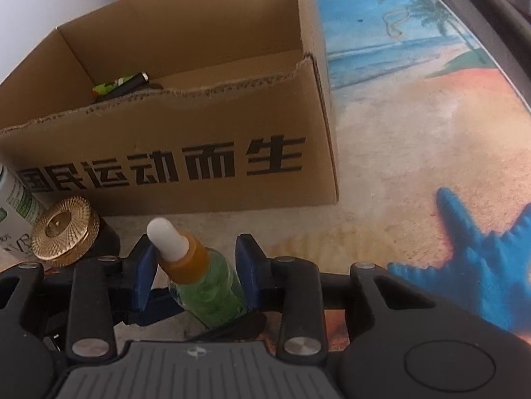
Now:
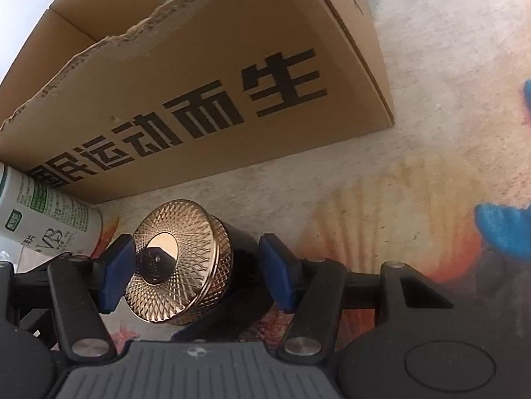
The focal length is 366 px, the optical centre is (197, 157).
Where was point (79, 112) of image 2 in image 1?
[109, 134]
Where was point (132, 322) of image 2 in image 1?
hidden
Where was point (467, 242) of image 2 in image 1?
hidden
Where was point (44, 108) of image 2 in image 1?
[81, 122]
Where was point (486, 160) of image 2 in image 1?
[401, 235]
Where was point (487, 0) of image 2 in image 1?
[426, 127]
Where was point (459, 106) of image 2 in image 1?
[387, 197]
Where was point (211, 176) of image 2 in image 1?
[185, 214]
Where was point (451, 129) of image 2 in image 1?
[379, 211]
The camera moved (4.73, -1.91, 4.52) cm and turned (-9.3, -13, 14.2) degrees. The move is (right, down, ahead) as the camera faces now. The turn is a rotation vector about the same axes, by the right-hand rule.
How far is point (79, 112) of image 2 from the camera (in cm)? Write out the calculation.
Same point in image 1: (109, 134)
Lens distortion: too large to triangulate
Depth ≈ 17.0 cm
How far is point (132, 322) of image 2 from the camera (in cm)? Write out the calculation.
Same point in image 1: hidden, so can't triangulate
Depth ≈ 20.5 cm
